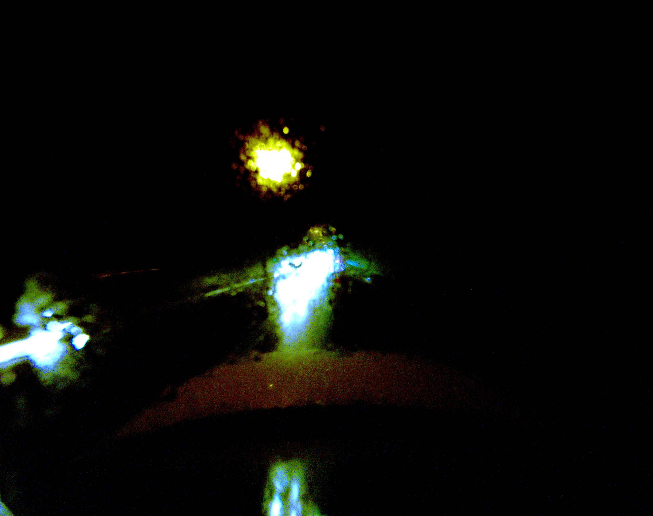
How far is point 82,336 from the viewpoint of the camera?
2.59m

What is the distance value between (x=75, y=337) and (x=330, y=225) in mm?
25382

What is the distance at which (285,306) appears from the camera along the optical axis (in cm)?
765

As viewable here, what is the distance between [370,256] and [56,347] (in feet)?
75.9

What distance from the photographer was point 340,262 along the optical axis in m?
39.7

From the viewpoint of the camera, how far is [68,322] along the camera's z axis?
261 cm

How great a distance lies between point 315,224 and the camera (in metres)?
24.8

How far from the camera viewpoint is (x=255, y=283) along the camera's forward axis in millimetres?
15424

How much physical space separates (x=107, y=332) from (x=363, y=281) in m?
13.9

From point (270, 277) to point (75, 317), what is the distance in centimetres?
1739

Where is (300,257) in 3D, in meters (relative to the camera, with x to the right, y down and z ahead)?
(-2.73, 0.12, 21.65)

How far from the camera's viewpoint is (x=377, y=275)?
1823 centimetres

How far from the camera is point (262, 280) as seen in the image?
17.5m

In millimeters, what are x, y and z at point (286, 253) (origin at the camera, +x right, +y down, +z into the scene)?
(-3925, -293, 21565)

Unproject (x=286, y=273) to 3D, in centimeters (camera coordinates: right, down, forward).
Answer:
(-388, 151, 2138)

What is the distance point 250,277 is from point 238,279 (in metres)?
2.07

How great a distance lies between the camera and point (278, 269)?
21321 millimetres
